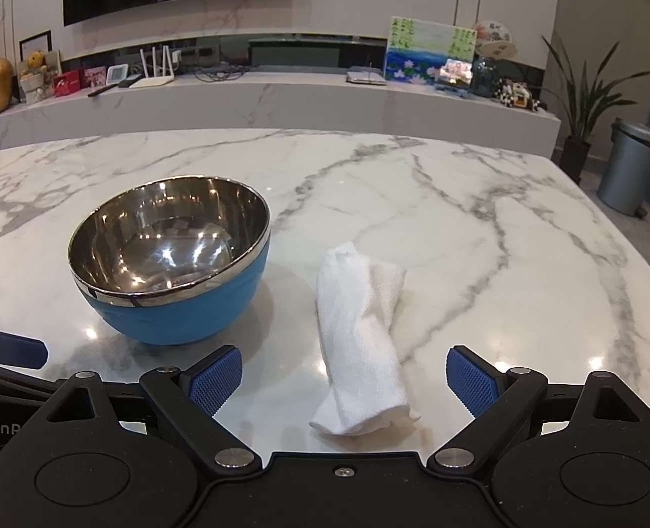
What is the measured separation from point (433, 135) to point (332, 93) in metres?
0.439

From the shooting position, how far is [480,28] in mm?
1309

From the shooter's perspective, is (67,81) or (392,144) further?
(67,81)

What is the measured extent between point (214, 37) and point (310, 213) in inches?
60.32

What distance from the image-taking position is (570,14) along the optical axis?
46.66 inches

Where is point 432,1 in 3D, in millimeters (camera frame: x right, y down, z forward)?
(444, -1131, 1275)

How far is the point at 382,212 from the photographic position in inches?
14.58

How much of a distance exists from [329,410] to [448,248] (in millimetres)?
201

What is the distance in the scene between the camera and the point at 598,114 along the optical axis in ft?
4.134

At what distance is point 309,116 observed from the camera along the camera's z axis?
1.406 meters

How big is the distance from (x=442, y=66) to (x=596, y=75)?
77.4 centimetres

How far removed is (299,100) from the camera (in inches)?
53.98

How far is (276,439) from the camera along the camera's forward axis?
18.3cm

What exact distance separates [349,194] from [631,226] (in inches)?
61.55

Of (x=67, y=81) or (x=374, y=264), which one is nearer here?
(x=374, y=264)

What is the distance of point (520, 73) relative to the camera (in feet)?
4.563

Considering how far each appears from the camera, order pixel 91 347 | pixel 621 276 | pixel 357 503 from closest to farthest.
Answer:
pixel 357 503 < pixel 91 347 < pixel 621 276

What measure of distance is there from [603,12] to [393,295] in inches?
78.87

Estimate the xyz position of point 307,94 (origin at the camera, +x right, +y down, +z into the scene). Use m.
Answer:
(-0.074, -0.656, 1.357)

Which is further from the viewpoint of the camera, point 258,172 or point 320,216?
point 258,172

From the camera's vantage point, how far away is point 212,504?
46mm

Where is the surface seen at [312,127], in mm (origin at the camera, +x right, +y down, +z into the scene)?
(-54, -544, 1431)

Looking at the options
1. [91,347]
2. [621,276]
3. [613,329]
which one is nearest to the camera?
[91,347]
